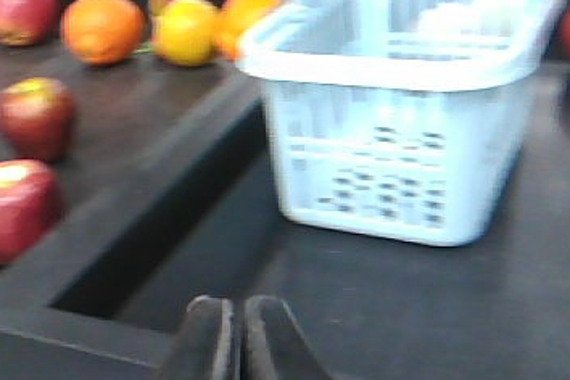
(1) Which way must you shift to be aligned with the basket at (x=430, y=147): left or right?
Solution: right
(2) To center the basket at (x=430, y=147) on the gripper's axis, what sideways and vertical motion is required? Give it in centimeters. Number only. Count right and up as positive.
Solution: [13.6, -11.3]
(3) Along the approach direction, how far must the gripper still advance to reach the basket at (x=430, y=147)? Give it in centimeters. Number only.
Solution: 40.0
